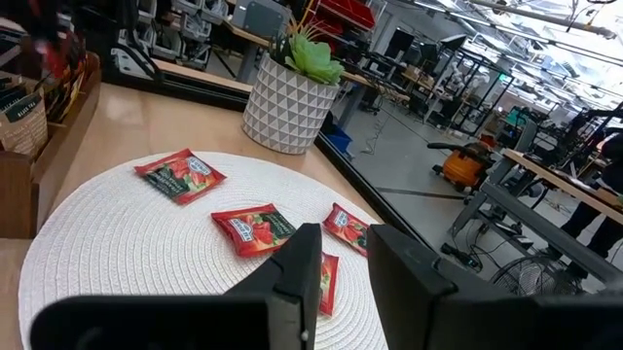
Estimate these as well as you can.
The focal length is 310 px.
In a sideways sweep starting at the far right edge of the camera view, does the gripper line up with the red tea sachet @ (x=180, y=175) before or after its current spot?
After.

If the camera had to dodge the red tea sachet @ (x=180, y=175), which way should it dodge, right or left?
Right.

